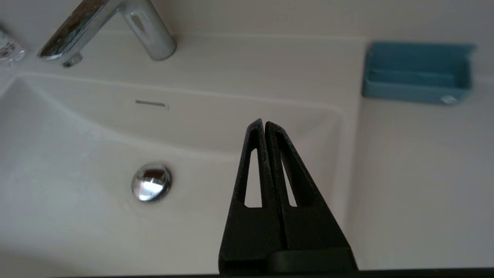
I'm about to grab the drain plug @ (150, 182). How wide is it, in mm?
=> Roughly 70 millimetres
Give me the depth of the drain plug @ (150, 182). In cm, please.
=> Roughly 42.1 centimetres
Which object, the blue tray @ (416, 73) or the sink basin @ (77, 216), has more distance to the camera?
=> The sink basin
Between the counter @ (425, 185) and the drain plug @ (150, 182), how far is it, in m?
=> Roughly 0.397 metres
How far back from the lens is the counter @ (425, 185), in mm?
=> Roughly 289 millimetres
